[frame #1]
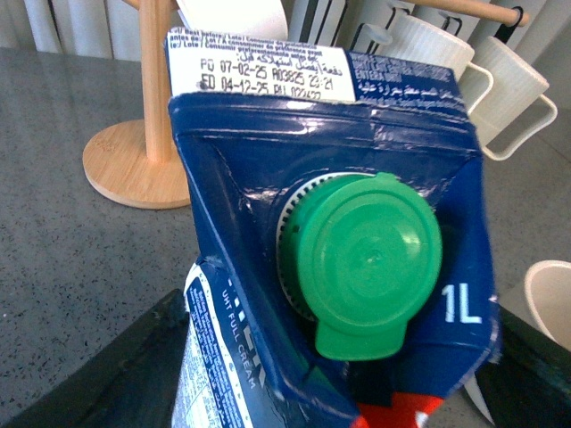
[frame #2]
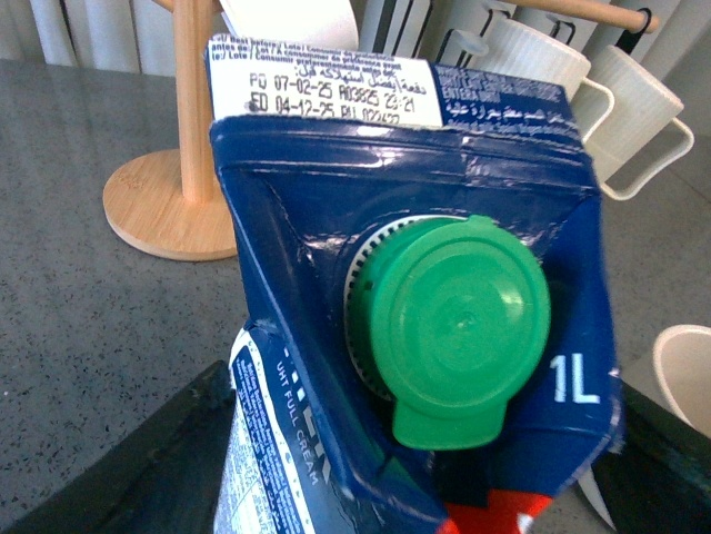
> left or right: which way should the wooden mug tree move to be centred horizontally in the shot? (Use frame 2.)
Right.
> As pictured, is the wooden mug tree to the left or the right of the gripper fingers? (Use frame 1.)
Left.
